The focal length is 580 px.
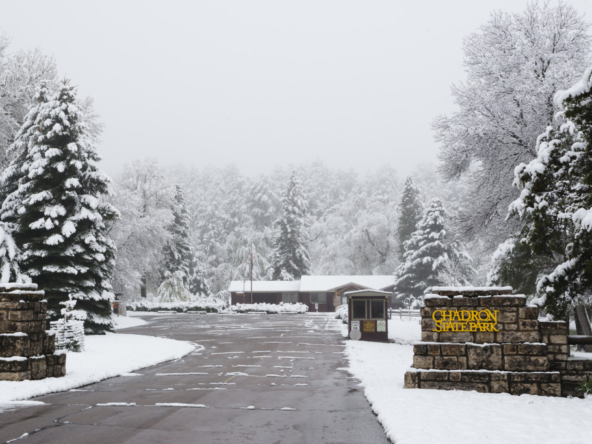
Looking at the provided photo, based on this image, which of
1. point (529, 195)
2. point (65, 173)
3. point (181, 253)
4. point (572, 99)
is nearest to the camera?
point (572, 99)

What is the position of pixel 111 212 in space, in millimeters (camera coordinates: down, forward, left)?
(-503, 32044, 10240)

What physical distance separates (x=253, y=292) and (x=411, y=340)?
160ft

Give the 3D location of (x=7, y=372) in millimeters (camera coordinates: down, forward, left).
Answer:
(3363, 12837, 6436)

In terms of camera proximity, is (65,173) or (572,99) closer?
(572,99)

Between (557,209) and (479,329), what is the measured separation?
11.6 feet

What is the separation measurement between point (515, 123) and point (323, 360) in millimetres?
11301

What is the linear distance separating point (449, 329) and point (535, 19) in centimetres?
1556

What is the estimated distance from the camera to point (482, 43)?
23584 mm

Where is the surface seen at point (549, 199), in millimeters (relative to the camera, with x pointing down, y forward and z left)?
(-506, 13452, -5806)

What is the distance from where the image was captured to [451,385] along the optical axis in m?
12.1

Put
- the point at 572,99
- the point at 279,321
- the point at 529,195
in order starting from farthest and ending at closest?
the point at 279,321 > the point at 529,195 > the point at 572,99

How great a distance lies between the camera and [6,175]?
92.6 ft

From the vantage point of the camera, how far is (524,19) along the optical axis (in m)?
22.9

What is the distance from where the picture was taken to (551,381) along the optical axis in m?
11.8

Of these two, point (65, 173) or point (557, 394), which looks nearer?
point (557, 394)

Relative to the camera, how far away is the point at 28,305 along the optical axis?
13366 millimetres

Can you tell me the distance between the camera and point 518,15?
23.0 metres

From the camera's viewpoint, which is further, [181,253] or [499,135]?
[181,253]

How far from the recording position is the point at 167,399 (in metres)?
11.3

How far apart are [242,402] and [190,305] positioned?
58305 mm

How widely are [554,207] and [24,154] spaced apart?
26.6m

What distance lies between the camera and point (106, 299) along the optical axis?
29.7 meters
